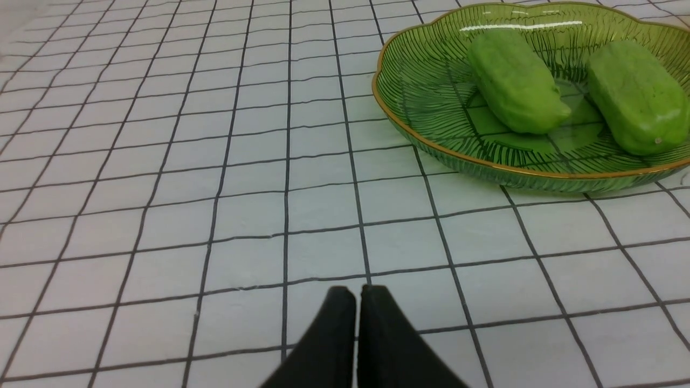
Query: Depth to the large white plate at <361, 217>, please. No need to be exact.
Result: I can't tell, because I don't see any large white plate.
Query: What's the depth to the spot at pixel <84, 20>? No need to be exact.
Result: roughly 59 centimetres
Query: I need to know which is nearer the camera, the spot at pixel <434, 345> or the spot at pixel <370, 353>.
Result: the spot at pixel <370, 353>
